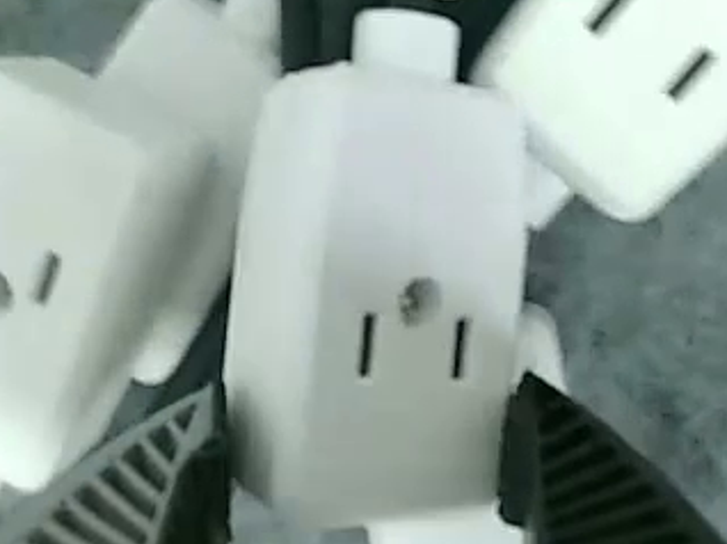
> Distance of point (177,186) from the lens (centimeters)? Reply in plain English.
Looking through the camera, point (177,186) is about 13.7 centimeters away.
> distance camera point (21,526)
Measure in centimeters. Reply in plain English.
The distance between the lens and point (21,526) is 9.9 centimeters.
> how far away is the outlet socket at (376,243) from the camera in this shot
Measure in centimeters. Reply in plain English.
The camera is separated from the outlet socket at (376,243) by 11.6 centimeters.
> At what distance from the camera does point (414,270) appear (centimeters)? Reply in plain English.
Point (414,270) is at a depth of 11.8 centimeters.
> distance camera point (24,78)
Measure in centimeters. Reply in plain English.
From where the picture was taken, point (24,78) is about 13.3 centimeters away.
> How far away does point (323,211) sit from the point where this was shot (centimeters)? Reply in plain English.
The camera sees point (323,211) at a depth of 11.4 centimeters.
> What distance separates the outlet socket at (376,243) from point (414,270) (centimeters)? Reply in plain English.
The distance from the outlet socket at (376,243) to point (414,270) is 0.6 centimeters.
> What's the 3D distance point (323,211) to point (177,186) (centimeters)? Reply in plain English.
The actual distance between point (323,211) and point (177,186) is close to 3.1 centimeters.
